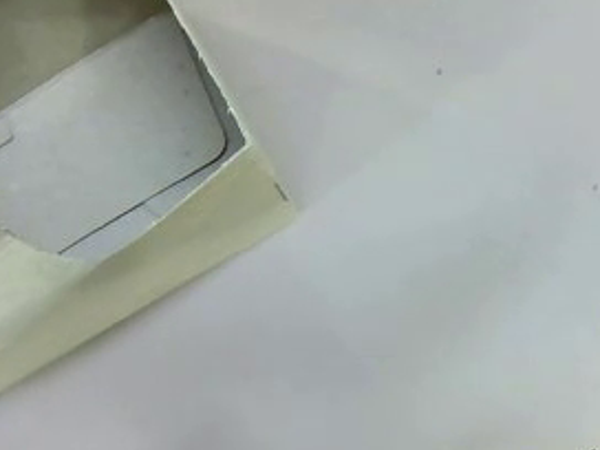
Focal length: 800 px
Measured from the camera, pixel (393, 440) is 23.0 cm away.
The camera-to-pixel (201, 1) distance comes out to 25.8 cm.
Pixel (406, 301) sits 23.5 cm from the camera.
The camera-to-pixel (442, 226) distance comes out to 23.7 cm.
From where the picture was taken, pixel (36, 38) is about 23.1 cm away.
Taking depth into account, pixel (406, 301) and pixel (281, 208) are 4.6 cm apart.
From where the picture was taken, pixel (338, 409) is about 23.3 cm away.
